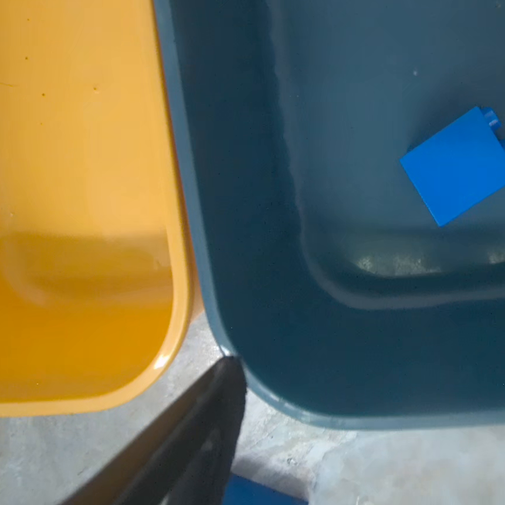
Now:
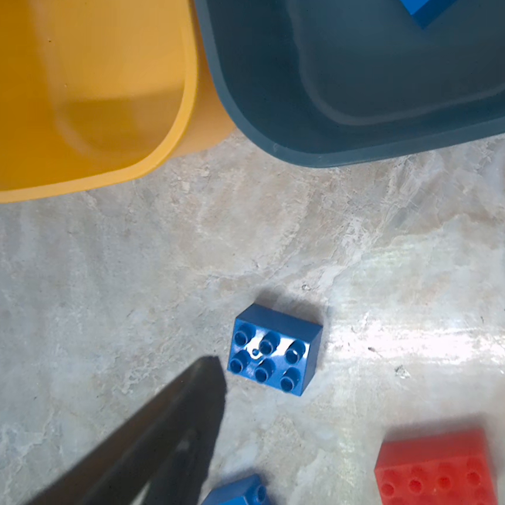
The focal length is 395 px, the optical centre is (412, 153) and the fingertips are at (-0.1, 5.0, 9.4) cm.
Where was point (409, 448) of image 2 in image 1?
out of view
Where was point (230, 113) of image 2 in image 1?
[233, 362]
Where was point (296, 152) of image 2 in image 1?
[310, 413]
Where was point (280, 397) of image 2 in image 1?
out of view
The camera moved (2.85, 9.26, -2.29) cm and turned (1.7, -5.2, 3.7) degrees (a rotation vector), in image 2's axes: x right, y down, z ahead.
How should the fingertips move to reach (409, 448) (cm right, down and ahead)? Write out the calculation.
Same point in image 1: out of view, so can't triangulate
Depth by eye ~ 23.0 cm
Right of the camera ~ -0.1 cm
Down from the camera ~ 16.1 cm
From the fingertips = (right, down, depth) - fingertips = (-0.1, 16.1, 23.0) - (-0.1, 5.0, 9.4) = (0.0, 11.1, 13.6) cm
Between the fingers? no
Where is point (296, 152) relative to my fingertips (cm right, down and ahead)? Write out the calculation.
Same point in image 1: (310, 413)
Lens distortion: small
With the camera's turn undone = (310, 413) rotated by (-1.7, 5.2, -3.7) degrees = (363, 430)
Disparity in y = 430 - 152 = 278 px
Pixels from centre = 430 - 153 = 277 px
Depth = (focal length * move down - pixels from centre * move ahead) / disparity = (395 * 9.26 - 277 * (-2.29)) / 278 = (3657.7 - (-634.33)) / 278 = 4292.03 / 278 = 15.4 cm
Right of the camera = (x - centre x) * depth / focal length = (296 - 412) * 15.4 / 395 = -4.5 cm
Down from the camera = (y - centre y) * depth / focal length = (152 - 153) * 15.4 / 395 = 0.0 cm
From the fingertips = (right, down, depth) - fingertips = (-4.5, 0.0, 15.4) - (-0.1, 5.0, 9.4) = (-4.4, -5.0, 6.0) cm
Between the fingers? no
